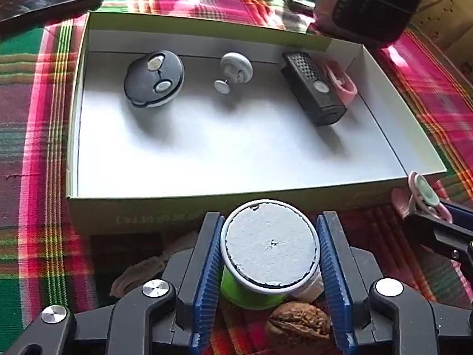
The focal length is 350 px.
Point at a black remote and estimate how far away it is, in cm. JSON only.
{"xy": [310, 92], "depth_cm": 25.3}
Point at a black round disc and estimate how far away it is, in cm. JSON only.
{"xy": [154, 79], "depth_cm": 20.7}
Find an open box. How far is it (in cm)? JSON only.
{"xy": [214, 201], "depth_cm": 15.2}
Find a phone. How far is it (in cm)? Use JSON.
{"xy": [14, 7], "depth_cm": 21.4}
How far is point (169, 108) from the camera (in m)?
0.219
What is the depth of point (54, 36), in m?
0.225
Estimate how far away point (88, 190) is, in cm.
16.1
